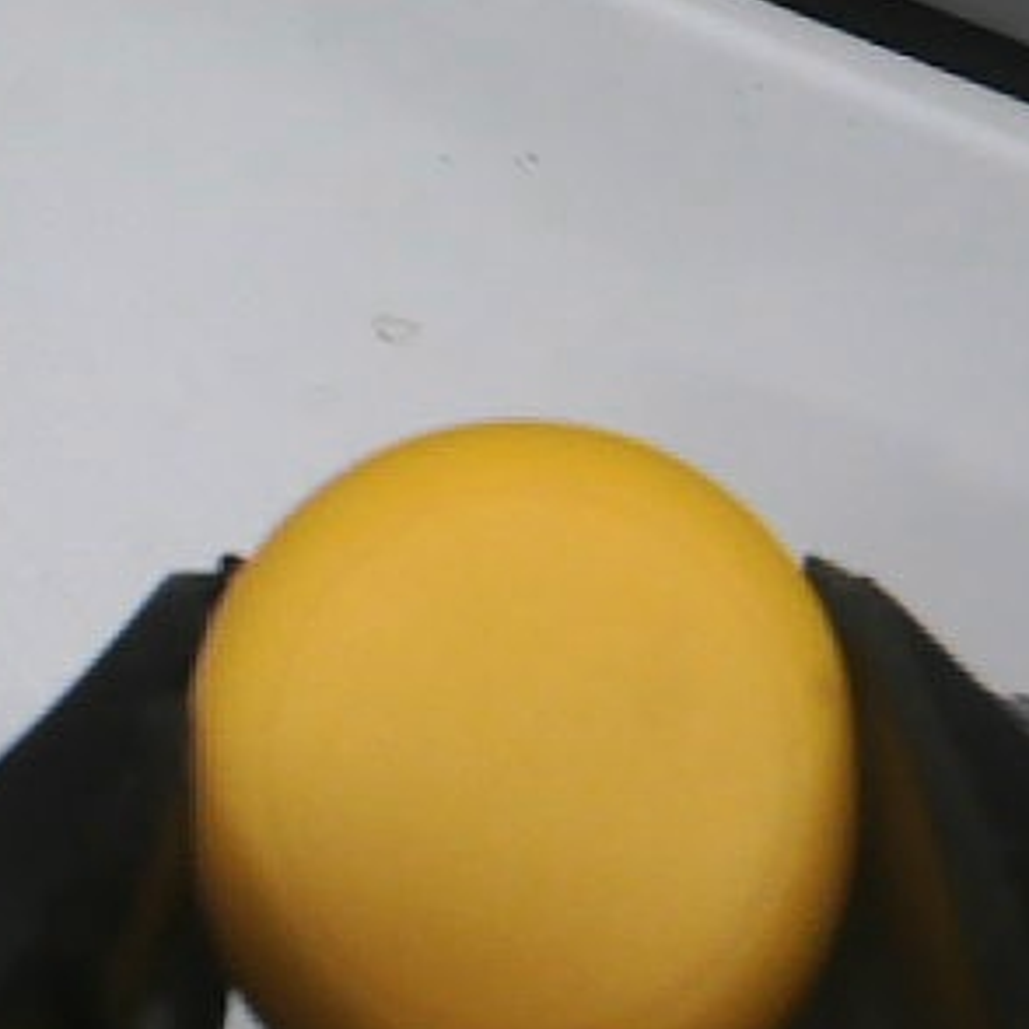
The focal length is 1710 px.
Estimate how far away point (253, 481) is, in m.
0.341
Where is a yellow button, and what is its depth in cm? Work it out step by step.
Location: (523, 722)
Edges: (197, 785), (852, 785)
Span in the image = 852 - 197 = 655 px
Actual span: about 3.8 cm
Depth = focal length * actual span / span in the image = 1710 * 3.8 / 655 = 9.9 cm
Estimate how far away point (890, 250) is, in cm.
39.9
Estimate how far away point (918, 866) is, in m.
0.090
